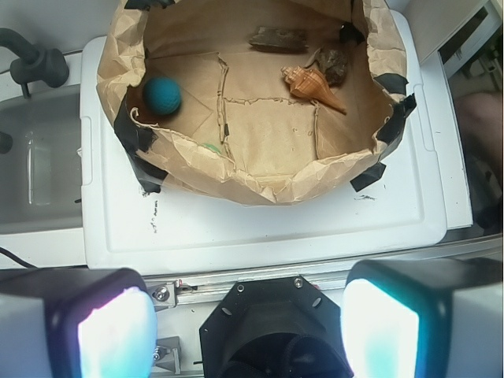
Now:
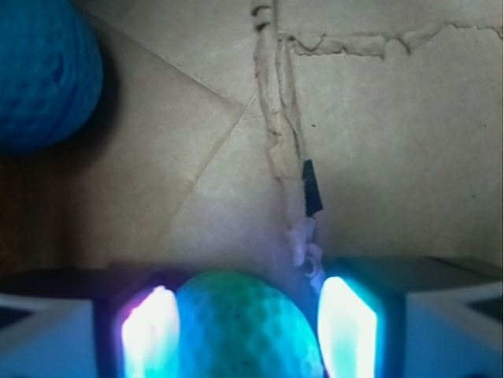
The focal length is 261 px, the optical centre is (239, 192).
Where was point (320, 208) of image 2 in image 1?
[228, 134]
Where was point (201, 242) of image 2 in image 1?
[199, 141]
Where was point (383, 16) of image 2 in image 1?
[245, 96]
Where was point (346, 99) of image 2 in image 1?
[236, 112]
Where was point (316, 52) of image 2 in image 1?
[230, 101]
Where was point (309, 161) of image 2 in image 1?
[227, 124]
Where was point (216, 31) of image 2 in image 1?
[209, 94]
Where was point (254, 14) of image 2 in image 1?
[218, 92]
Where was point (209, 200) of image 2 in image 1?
[202, 131]
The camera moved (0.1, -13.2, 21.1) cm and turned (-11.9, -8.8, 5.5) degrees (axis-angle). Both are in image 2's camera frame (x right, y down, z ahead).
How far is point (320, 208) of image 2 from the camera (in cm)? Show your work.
Match in image 1: (228, 134)
Lens distortion: small
With the camera's turn undone = (228, 134) rotated by (11.9, 8.8, -5.5) degrees = (260, 73)
Parallax in y = 73 - 208 = -135 px
Pixels from centre = 73 - 192 = -119 px
Depth = (focal length × move down - pixels from centre × move ahead) / parallax = (261 × (-13.2) - (-119) × 21.1) / (-135) = (-3445.2 - (-2510.9)) / (-135) = -934.3 / (-135) = 6.9 cm
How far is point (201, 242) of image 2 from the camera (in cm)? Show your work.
Match in image 1: (199, 141)
Lens distortion: small
With the camera's turn undone = (199, 141) rotated by (11.9, 8.8, -5.5) degrees = (231, 85)
Parallax in y = 85 - 242 = -157 px
Pixels from centre = 85 - 192 = -107 px
Depth = (focal length × move down - pixels from centre × move ahead) / parallax = (261 × (-13.2) - (-107) × 21.1) / (-157) = (-3445.2 - (-2257.7)) / (-157) = -1187.5 / (-157) = 7.6 cm
